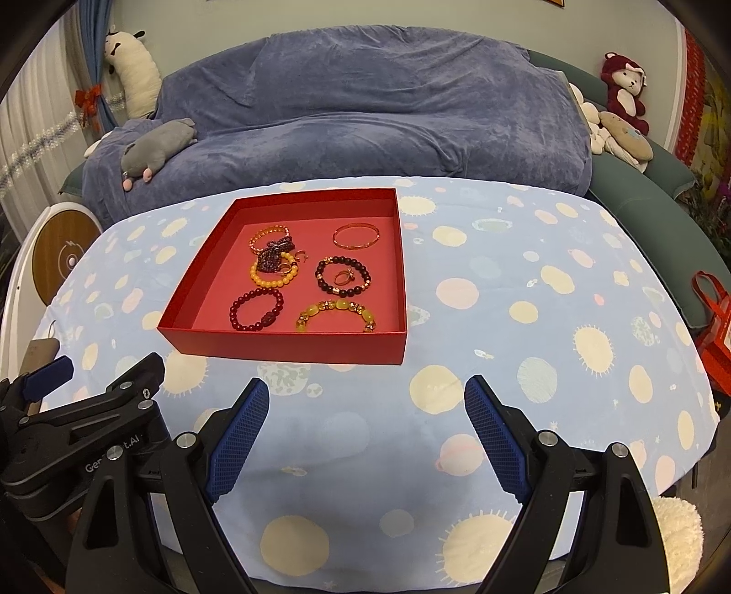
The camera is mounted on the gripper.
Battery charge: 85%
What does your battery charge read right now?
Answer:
It reads 85%.
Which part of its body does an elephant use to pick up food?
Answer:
An elephant picks up food with its trunk.
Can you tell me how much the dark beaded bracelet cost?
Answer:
No, I can't tell its price from what I see.
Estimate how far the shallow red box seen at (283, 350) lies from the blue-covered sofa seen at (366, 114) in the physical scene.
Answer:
110.0 cm
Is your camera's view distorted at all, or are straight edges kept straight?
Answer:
It's distorted: the wide-angle lens makes edges look curved, and the corners of the picture are dark.
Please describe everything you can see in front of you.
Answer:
A table with a spotted pale blue cloth fills most of my view, and an open red box holding bracelets and other jewellery sits on it. Behind it is a green sofa draped with a blue-grey cover, with plush toys at both ends. Black gripper parts with blue pads reach in from the bottom of the picture.
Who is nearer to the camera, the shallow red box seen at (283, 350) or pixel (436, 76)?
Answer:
The shallow red box seen at (283, 350)
